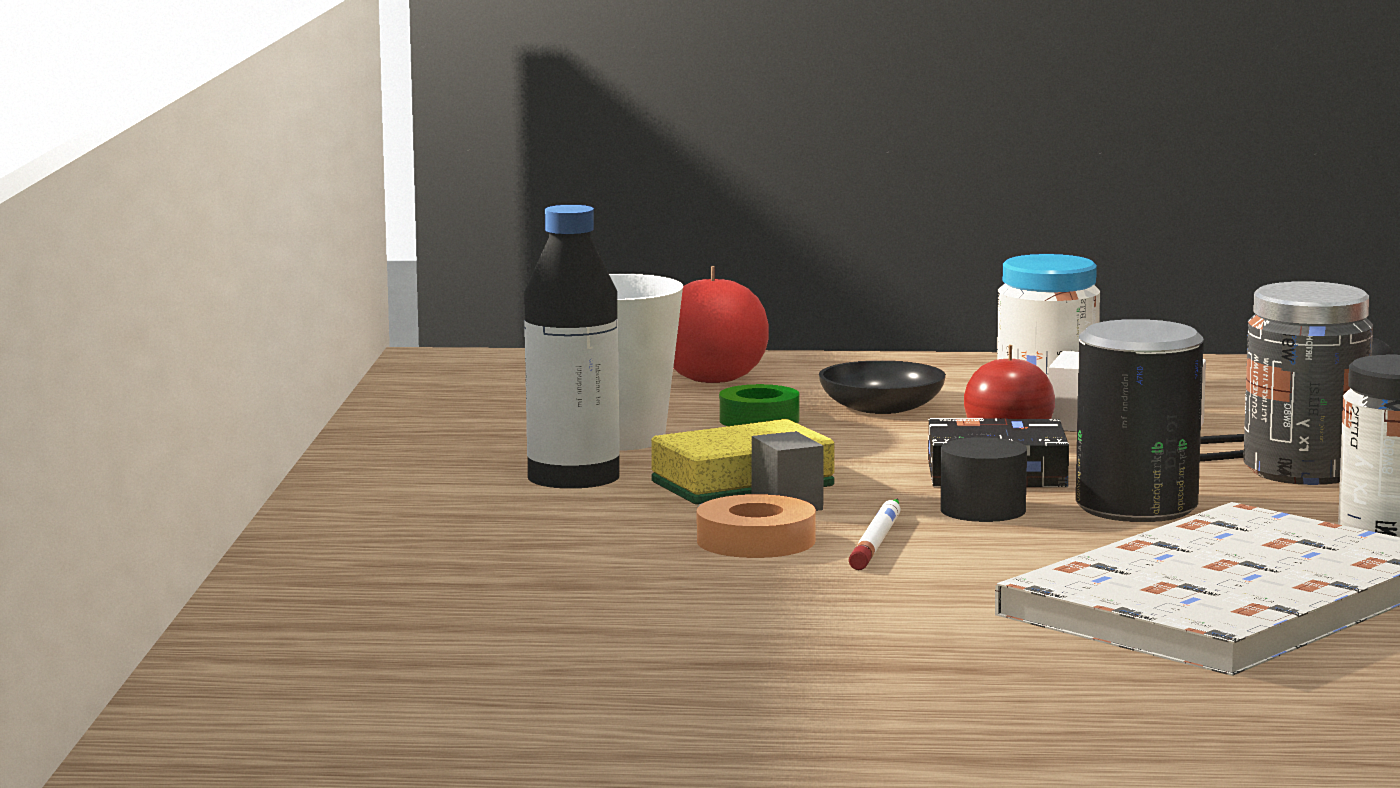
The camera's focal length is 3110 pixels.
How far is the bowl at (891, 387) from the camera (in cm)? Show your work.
Real span ≈ 8.2 cm
Edge pixels: (822, 387), (942, 387)
Span in the image = 942 − 822 = 120 px
Distance = focal length × real span ÷ span in the image = 3110 × 8.2 ÷ 120 = 212.5 cm
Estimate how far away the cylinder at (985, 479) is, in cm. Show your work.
Real span ≈ 5.1 cm
Edge pixels: (941, 478), (1026, 480)
Span in the image = √((1026 − 941)² + (480 − 478)²) = 85 px
Distance = focal length × real span ÷ span in the image = 3110 × 5.1 ÷ 85 = 186.6 cm
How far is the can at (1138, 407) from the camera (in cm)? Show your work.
Real span ≈ 12.2 cm
Edge pixels: (1135, 521), (1142, 319)
Span in the image = √((1142 − 1135)² + (521 − 319)²) = 202 px
Distance = focal length × real span ÷ span in the image = 3110 × 12.2 ÷ 202 = 187.8 cm
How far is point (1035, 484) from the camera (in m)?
1.93
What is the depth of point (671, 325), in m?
2.02
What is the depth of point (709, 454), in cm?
190.2
